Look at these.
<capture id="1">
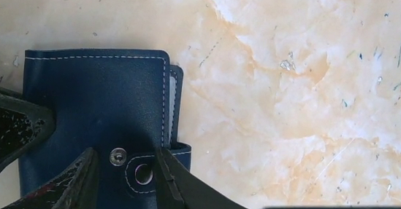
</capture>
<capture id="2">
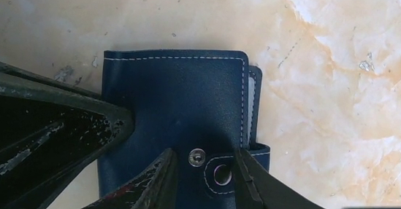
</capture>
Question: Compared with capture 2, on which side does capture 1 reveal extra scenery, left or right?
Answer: right

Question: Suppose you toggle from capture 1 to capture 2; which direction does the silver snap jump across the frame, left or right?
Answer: right

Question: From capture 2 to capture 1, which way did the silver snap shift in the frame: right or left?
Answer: left

